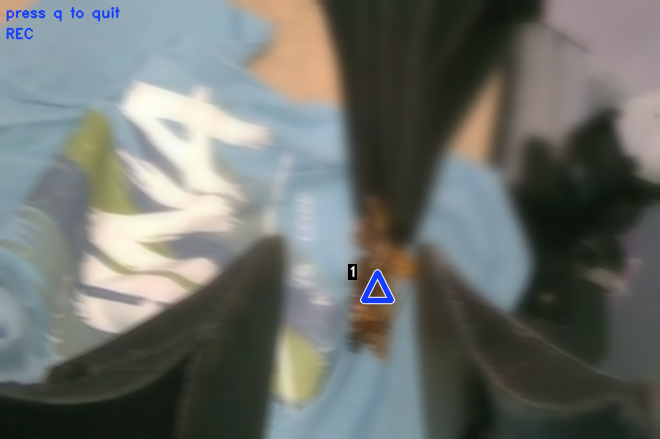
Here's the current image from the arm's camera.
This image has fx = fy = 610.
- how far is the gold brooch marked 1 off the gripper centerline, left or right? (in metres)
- 0.007 m right
